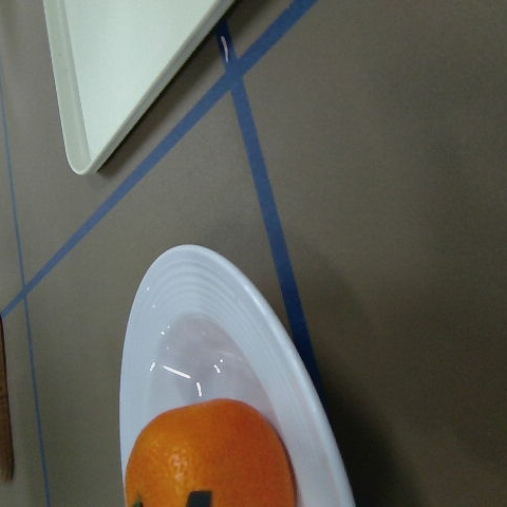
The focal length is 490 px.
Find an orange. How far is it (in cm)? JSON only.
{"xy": [217, 448], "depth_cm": 17.0}
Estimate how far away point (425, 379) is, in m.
0.172
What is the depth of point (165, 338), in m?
0.250
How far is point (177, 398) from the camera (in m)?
0.251
